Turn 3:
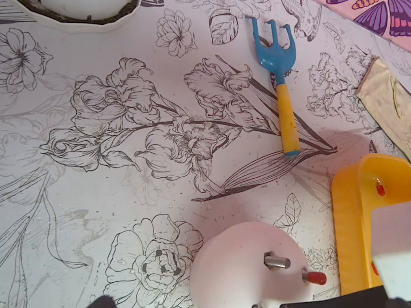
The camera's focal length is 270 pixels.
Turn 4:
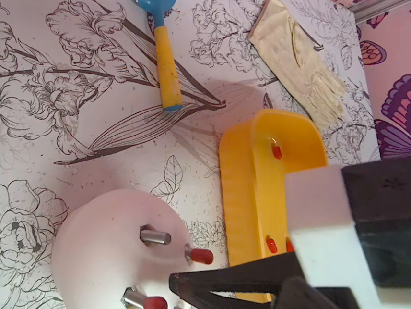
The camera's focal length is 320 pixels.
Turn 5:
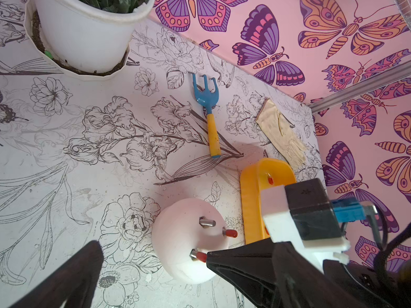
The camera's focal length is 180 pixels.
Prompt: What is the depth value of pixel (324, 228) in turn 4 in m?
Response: Pixel (324, 228) in turn 4 sits 0.124 m from the camera.

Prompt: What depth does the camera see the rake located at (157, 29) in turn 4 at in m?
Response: The estimated depth of the rake located at (157, 29) in turn 4 from the camera is 0.402 m.

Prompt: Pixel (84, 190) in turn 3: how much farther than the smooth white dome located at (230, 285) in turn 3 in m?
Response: The additional distance from the camera to pixel (84, 190) in turn 3, beyond the smooth white dome located at (230, 285) in turn 3, is 0.071 m.

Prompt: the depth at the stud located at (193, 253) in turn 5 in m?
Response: The distance from the camera to the stud located at (193, 253) in turn 5 is 0.230 m.

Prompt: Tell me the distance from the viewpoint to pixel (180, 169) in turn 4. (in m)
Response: From the lens, pixel (180, 169) in turn 4 is about 0.420 m away.

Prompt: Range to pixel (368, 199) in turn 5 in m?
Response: Pixel (368, 199) in turn 5 is at a depth of 0.698 m.

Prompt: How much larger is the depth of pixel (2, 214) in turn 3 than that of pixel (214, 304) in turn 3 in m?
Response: Measured from the camera, pixel (2, 214) in turn 3 sits behind pixel (214, 304) in turn 3 by 0.040 m.

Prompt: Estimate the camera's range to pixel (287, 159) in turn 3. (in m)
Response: Pixel (287, 159) in turn 3 is at a depth of 0.401 m.

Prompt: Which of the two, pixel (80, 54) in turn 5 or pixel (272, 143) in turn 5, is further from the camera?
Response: Given pixel (80, 54) in turn 5 and pixel (272, 143) in turn 5, the farther one from the lens is pixel (272, 143) in turn 5.

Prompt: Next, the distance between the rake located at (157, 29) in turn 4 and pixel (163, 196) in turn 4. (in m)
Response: The distance from the rake located at (157, 29) in turn 4 to pixel (163, 196) in turn 4 is 0.198 m.

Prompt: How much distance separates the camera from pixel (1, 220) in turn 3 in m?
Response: The distance between the camera and pixel (1, 220) in turn 3 comes out to 0.273 m.

